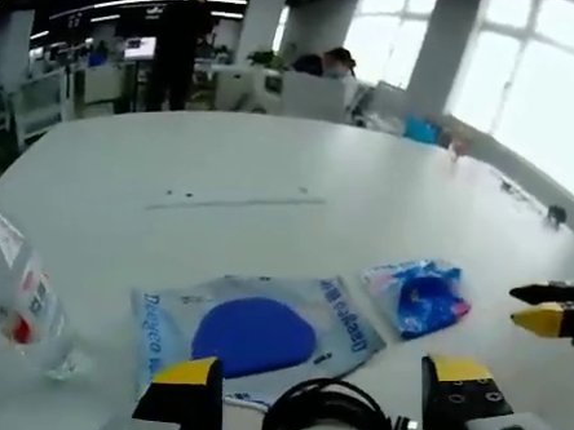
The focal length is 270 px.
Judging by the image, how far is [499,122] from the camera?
5.742 ft

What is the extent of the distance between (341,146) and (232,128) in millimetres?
321

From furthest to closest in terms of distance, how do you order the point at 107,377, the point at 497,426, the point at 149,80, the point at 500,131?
1. the point at 149,80
2. the point at 500,131
3. the point at 107,377
4. the point at 497,426

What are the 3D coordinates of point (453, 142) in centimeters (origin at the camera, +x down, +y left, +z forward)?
(-38.2, -80.5, 114.6)

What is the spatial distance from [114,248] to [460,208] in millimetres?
736

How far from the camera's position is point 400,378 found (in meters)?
0.209

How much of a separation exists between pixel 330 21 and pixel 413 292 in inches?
206.19

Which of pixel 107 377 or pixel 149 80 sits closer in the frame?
pixel 107 377

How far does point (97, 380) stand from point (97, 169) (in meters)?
0.416

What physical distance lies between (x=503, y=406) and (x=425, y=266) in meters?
0.331

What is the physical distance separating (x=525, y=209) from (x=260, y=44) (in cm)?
527.5

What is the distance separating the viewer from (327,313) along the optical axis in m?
0.256

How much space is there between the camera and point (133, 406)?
5.88 inches

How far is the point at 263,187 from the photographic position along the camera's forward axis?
47.1cm

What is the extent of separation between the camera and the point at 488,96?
181.0cm

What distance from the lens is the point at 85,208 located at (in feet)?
1.104

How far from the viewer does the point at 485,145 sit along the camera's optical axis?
1.895 meters

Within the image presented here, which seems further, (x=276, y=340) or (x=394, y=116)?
(x=394, y=116)

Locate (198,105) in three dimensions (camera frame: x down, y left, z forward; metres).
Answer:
(-1.646, 1.332, 3.708)

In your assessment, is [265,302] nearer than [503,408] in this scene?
No

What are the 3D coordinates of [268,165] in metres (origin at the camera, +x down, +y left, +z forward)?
(-0.100, 0.039, 0.554)

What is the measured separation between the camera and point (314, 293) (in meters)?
0.274

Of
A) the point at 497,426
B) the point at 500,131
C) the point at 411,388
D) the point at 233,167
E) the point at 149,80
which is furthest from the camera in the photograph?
the point at 149,80
